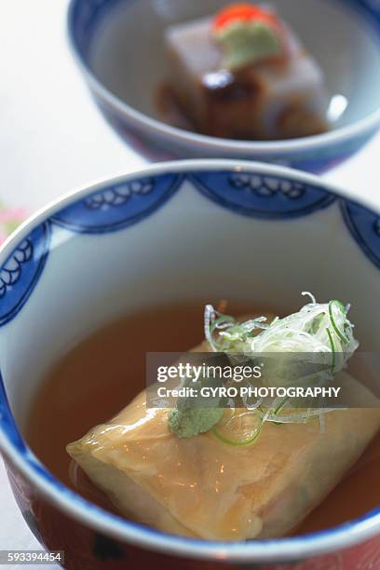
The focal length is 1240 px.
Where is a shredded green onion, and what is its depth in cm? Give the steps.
Location: (283, 338)
Edges: (212, 429), (350, 323)
Apparent size = √((350 - 212)² + (429 - 323)²) = 174 px
True size ≈ 4.0 cm
Depth = focal length · true size / apparent size = 1240 · 4.0 / 174 = 28.5 cm
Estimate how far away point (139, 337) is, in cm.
32.2
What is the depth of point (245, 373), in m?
0.288
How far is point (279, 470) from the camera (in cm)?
27.4
